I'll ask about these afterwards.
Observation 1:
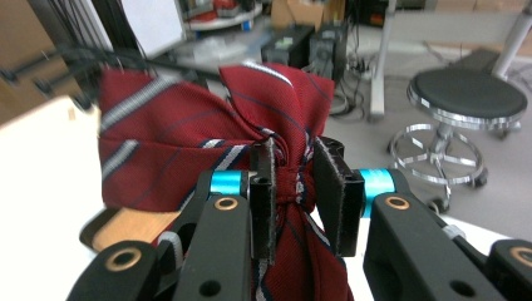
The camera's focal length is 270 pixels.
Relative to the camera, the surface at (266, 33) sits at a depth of 2631 mm.
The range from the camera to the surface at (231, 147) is 116 mm.
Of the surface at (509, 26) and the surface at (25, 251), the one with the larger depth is the surface at (509, 26).
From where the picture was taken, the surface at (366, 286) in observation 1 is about 241 mm away.
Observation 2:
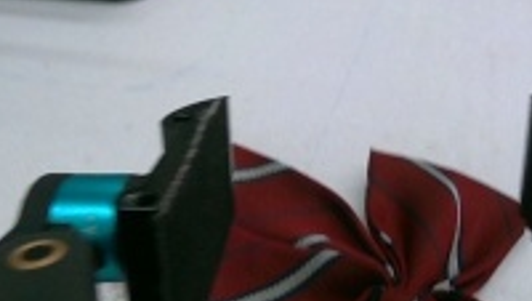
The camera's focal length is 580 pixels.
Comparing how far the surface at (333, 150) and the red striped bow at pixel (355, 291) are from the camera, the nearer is the red striped bow at pixel (355, 291).
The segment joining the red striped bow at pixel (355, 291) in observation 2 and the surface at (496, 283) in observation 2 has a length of 43 mm.
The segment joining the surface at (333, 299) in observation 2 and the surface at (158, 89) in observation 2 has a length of 140 mm.
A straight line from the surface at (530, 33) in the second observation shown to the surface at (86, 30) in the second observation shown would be 229 mm long.
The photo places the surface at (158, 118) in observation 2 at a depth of 247 mm.
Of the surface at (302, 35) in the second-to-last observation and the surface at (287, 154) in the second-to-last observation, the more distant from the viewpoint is the surface at (302, 35) in the second-to-last observation.
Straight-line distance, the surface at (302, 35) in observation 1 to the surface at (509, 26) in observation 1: 1004 mm.
